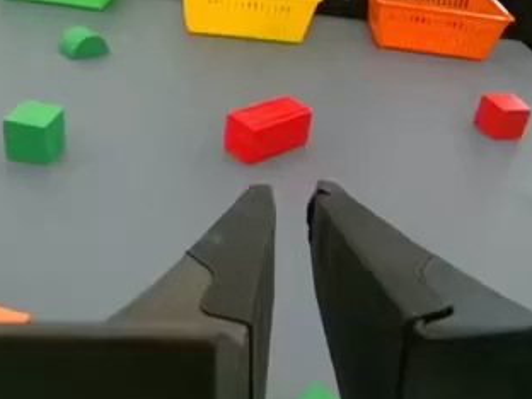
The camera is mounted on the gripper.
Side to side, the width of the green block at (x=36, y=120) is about 3.7 centimeters.
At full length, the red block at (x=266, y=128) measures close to 6.8 centimeters.
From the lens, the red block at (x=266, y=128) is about 38.5 centimeters away.
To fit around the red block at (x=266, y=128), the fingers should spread 4.0 centimeters.
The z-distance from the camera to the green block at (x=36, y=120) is 35.6 centimeters.
